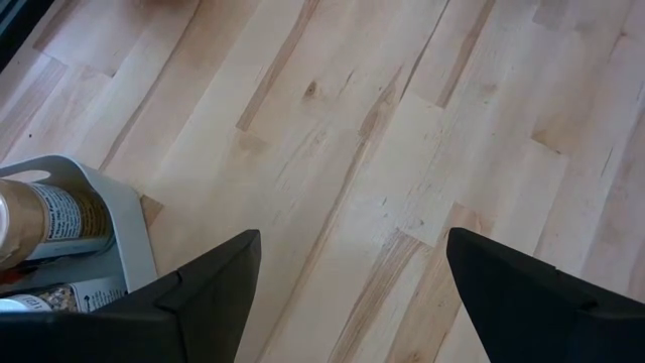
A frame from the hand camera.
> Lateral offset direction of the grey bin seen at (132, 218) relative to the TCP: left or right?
Left
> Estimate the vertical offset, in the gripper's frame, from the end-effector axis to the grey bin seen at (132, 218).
Down: 2.6 in
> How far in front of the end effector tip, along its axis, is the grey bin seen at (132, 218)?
Approximately 6.0 in
